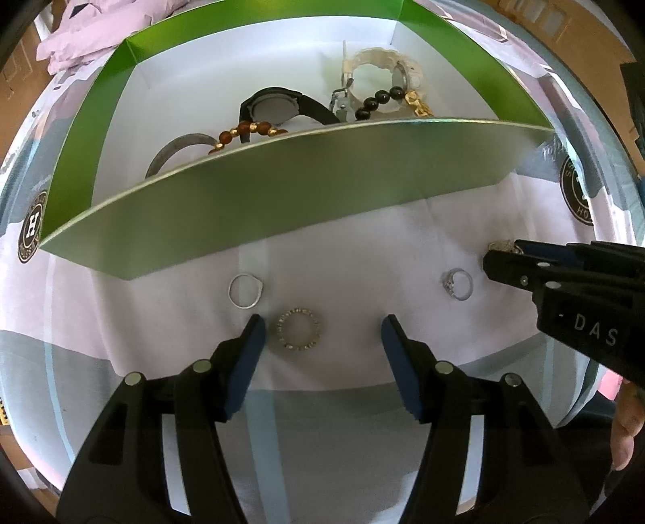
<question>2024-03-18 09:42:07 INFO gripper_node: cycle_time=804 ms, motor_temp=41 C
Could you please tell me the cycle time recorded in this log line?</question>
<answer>804 ms</answer>
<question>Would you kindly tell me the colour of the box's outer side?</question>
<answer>Green</answer>
<question>How much farther into the scene does the spot at (210, 75) lie than the bedspread @ (343, 242)? Give it in centimeters. Reply in plain English.</question>
<answer>The difference in camera distance, the spot at (210, 75) minus the bedspread @ (343, 242), is 3.4 cm.</answer>
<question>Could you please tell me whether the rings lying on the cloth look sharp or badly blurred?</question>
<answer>They look reasonably sharp, with their outlines clearly visible.</answer>
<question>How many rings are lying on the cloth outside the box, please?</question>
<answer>There are three rings on the cloth outside the box.</answer>
